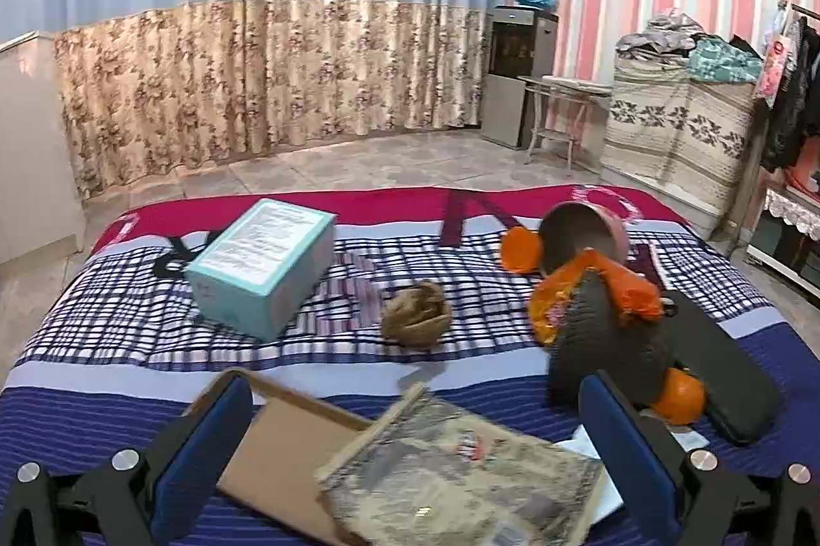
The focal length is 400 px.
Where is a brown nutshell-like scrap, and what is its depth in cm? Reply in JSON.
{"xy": [417, 316], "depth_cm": 24.5}
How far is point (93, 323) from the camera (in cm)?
24.2
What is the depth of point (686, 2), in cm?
158.1
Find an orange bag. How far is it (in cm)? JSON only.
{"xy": [628, 287], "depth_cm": 21.6}
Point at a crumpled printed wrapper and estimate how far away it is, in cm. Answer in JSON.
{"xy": [466, 508], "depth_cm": 15.3}
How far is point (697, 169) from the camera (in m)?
1.584
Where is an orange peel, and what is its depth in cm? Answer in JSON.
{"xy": [519, 249], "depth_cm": 34.5}
